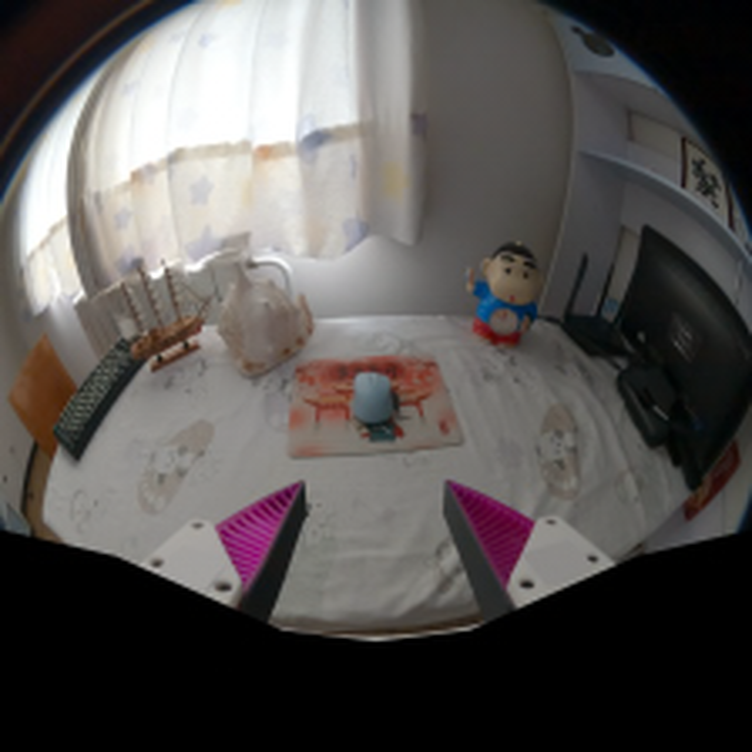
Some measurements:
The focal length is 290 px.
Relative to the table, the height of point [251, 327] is 8 cm.
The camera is 36 cm above the table.
